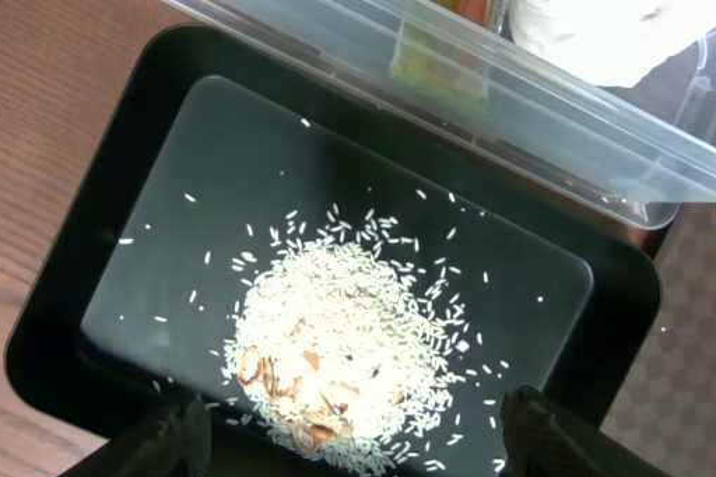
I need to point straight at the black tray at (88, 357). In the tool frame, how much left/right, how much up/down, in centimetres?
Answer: left by 14 cm and down by 8 cm
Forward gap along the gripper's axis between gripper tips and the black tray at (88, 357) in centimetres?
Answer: approximately 12 cm
